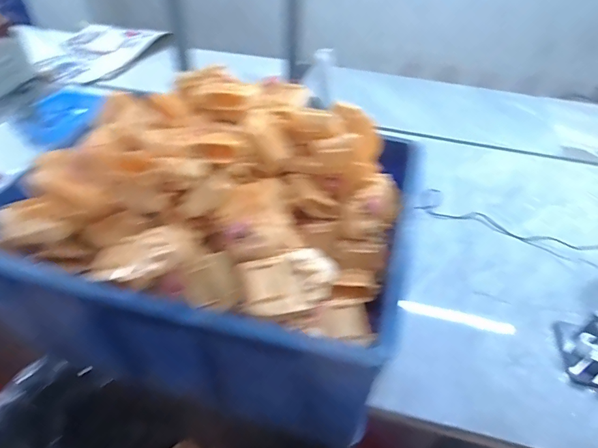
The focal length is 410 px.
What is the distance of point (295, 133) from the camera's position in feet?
1.800

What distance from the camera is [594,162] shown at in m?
1.069

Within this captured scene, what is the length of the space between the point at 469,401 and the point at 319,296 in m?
0.324

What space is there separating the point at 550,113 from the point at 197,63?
4.082 ft

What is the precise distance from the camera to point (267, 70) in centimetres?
162.8

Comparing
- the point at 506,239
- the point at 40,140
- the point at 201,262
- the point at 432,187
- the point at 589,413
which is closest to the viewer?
the point at 201,262

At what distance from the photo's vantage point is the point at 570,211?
2.995 feet

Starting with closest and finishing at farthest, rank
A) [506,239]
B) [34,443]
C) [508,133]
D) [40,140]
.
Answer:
[34,443] < [506,239] < [40,140] < [508,133]

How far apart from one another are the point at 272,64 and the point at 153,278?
137.9 cm

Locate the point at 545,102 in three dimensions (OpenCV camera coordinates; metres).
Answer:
(0.781, -0.385, 1.272)

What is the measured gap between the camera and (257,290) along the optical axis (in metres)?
0.429

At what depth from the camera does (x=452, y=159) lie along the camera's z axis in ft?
3.387

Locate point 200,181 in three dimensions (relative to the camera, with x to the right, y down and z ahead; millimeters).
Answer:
(-111, -48, 461)

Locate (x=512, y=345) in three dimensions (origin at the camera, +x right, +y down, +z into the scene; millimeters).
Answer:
(346, 197, 650)

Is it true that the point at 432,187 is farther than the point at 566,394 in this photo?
Yes

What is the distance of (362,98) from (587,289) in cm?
77.6

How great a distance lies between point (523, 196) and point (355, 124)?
0.549 metres

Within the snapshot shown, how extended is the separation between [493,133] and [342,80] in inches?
18.70

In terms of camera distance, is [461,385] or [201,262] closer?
[201,262]

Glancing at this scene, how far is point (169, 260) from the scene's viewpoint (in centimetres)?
42.9

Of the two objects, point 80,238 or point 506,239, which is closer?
point 80,238

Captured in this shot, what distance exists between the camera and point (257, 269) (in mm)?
435

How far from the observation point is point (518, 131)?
1.177 metres
